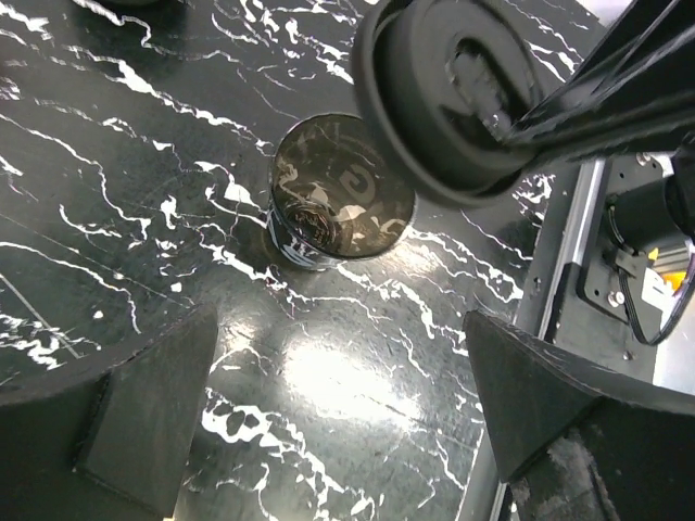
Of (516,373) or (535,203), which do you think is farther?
(535,203)

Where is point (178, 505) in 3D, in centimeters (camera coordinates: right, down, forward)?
(-10.4, 14.7, 25.6)

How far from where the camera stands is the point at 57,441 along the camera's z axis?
66mm

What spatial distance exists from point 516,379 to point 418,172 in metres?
0.074

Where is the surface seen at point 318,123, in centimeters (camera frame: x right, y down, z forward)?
(-1.7, -7.9, 23.6)

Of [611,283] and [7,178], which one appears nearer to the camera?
[7,178]

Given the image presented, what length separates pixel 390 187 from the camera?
265 mm

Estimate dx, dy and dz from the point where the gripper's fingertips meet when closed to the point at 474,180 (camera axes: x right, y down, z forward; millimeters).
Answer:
(47, -50, 4)

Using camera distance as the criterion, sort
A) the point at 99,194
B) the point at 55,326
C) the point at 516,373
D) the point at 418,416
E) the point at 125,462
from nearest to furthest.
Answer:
the point at 125,462, the point at 516,373, the point at 55,326, the point at 99,194, the point at 418,416

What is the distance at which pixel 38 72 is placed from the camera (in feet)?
0.928

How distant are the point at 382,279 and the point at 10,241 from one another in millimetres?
248

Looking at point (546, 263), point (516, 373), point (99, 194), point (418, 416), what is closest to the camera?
point (516, 373)

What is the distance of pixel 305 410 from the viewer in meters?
0.293

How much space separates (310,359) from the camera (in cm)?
30.2

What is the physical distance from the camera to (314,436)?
0.292 m

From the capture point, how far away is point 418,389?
32.5 cm

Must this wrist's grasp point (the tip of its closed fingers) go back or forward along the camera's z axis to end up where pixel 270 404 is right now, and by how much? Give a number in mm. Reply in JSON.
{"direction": "forward", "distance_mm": 137}

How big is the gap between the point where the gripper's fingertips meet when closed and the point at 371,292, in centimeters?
18.1

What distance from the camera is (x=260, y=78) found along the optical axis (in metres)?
0.337

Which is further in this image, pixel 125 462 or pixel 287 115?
pixel 287 115

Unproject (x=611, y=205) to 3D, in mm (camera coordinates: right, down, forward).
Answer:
(264, -59, 421)

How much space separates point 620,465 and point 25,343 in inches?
11.71

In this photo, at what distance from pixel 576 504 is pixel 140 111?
1.086ft

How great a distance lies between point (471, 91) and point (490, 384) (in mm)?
102

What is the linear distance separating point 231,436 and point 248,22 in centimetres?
31.9

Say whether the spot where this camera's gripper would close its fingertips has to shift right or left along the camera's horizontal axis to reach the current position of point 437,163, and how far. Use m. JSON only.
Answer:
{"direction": "right", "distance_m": 0.032}

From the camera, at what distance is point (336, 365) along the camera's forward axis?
0.308 meters
